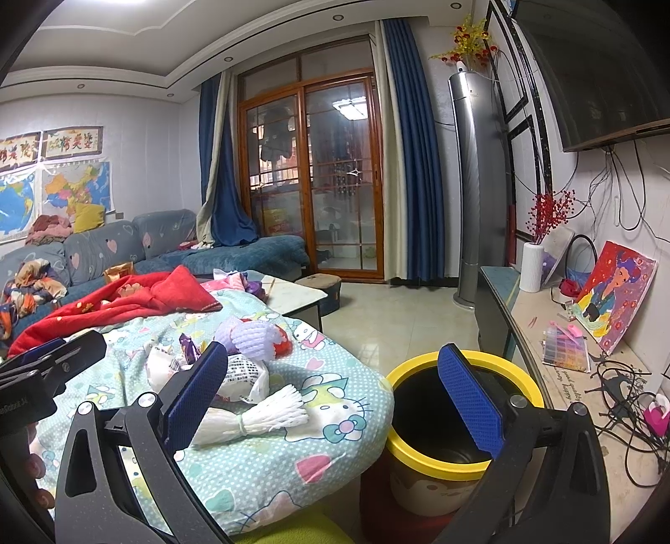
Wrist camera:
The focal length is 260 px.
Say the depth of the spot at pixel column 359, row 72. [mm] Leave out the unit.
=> 1968
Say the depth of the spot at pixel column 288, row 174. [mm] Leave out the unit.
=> 2670
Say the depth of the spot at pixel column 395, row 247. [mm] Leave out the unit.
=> 2166
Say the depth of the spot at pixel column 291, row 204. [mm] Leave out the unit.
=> 2753
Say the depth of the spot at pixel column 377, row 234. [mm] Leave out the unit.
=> 2460
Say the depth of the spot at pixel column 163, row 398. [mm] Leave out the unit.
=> 68
